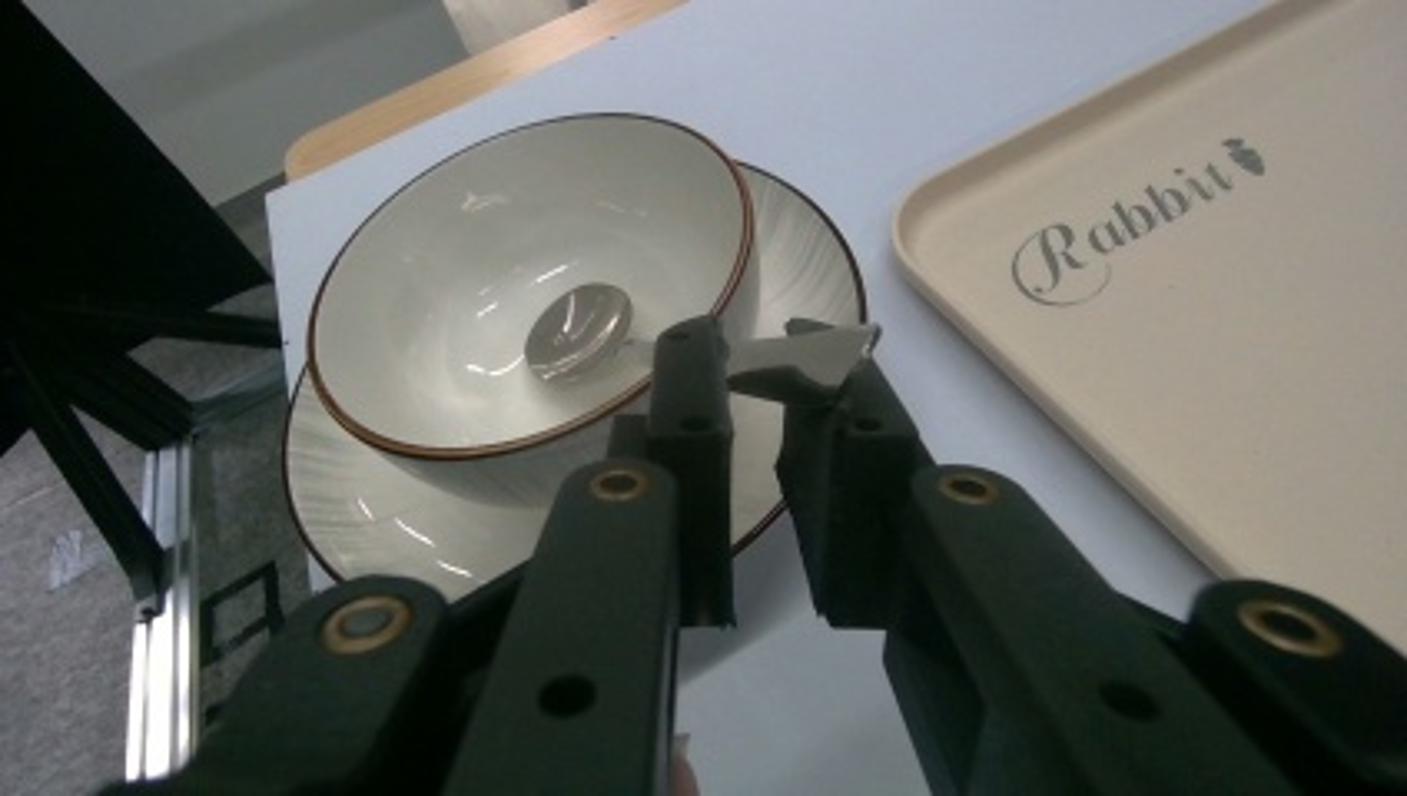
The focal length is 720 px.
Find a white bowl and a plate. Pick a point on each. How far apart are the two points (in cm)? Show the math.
White bowl: at (582, 200), depth ≈ 21.9 cm
Plate: at (383, 522), depth ≈ 19.9 cm
Offset across the image ≈ 10.8 cm
Depth offset = 21.9 - 19.9 = 2.0 cm
Distance = sqrt(offset across the image^2 + depth offset^2) = sqrt(10.8^2 + 2.0^2) = 11.0 cm
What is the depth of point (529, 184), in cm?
21.7
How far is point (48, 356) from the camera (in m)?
1.045
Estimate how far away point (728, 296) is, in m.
0.164
